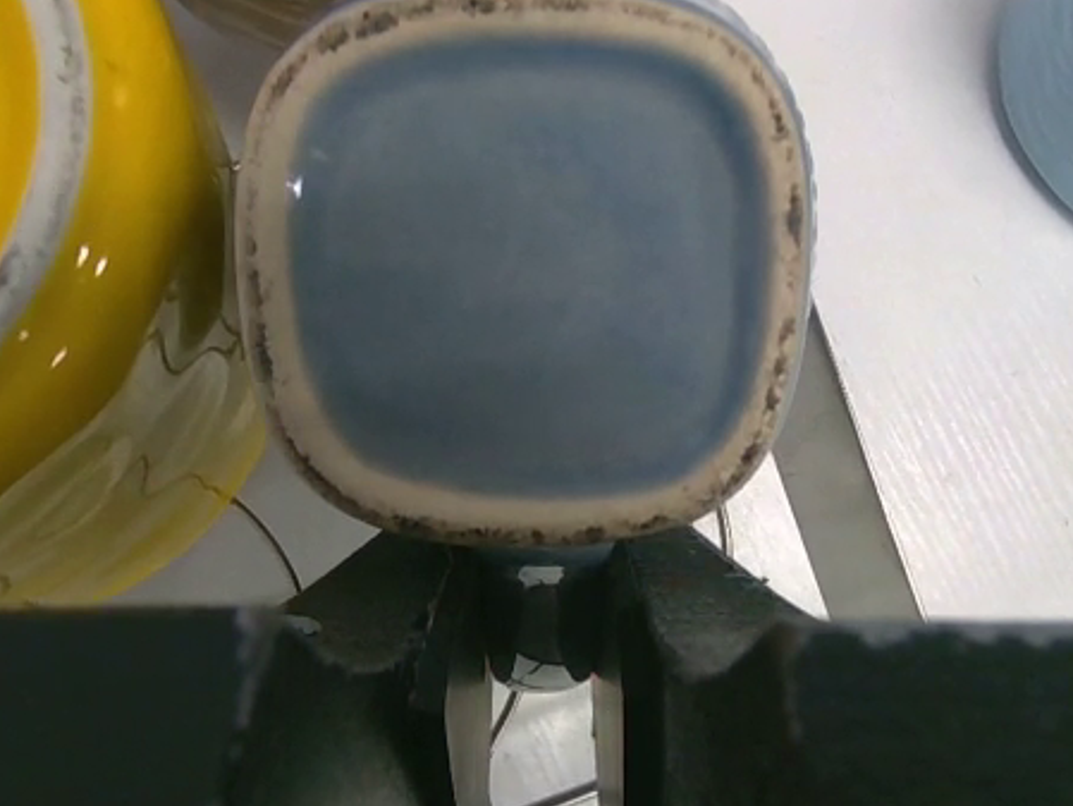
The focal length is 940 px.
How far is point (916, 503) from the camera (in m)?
0.234
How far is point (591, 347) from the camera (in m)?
0.073
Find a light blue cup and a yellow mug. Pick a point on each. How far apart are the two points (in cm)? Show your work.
Light blue cup: at (529, 206), depth ≈ 6.9 cm
Yellow mug: at (22, 422), depth ≈ 7.6 cm
Gap across the image ≈ 4.5 cm
Depth gap = 7.6 - 6.9 = 0.7 cm
Distance = √(gap across the image² + depth gap²) = √(4.5² + 0.7²) = 4.6 cm
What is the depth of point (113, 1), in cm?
8.3
